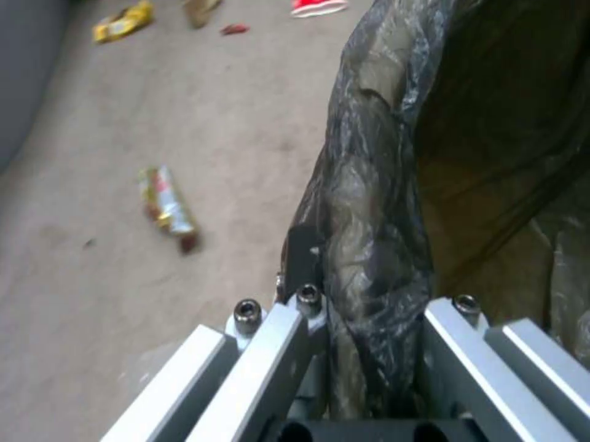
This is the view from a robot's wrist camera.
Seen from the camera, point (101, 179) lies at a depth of 643 millimeters.
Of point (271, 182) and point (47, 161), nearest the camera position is point (271, 182).
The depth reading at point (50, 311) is 494 millimeters.
